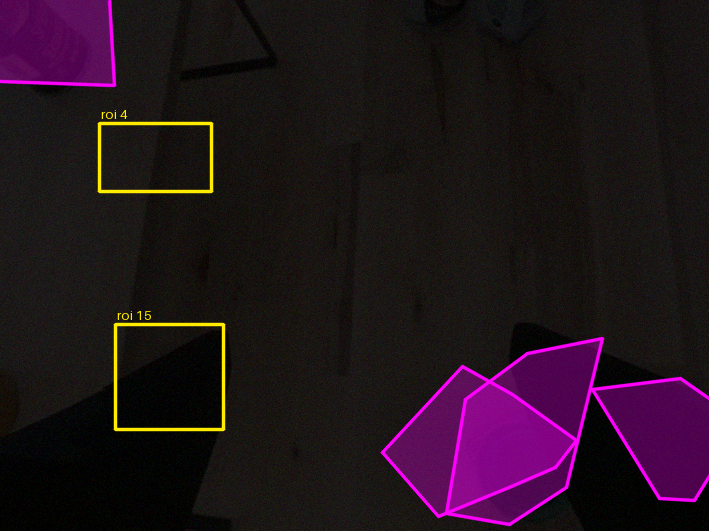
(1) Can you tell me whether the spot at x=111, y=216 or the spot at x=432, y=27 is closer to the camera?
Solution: the spot at x=111, y=216
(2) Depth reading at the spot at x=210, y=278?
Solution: 41.3 cm
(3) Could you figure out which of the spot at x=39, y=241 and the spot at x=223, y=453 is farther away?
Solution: the spot at x=223, y=453
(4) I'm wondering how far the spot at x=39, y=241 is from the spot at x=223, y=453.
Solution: 20.6 cm
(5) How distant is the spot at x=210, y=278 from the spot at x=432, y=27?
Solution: 29.6 cm
